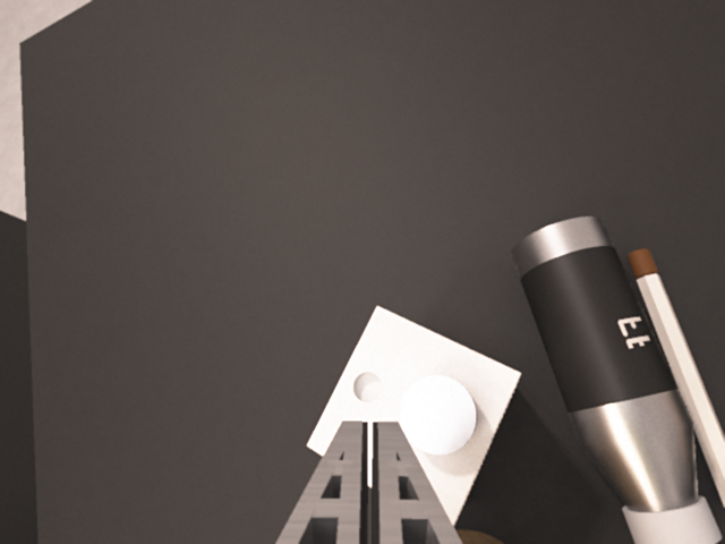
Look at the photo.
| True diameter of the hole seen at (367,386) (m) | 0.012 |
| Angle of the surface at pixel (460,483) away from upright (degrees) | 90 |
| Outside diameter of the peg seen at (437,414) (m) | 0.026 |
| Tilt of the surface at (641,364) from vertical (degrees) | 69 |
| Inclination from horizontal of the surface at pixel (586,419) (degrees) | 56 |
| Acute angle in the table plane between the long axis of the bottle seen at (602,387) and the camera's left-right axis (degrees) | 78 |
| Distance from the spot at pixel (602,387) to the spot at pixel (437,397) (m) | 0.074 |
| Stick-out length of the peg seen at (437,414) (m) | 0.011 |
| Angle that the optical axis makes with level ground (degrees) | 66 |
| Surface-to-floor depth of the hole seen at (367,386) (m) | 0.005 |
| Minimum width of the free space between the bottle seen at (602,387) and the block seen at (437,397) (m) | 0.017 |
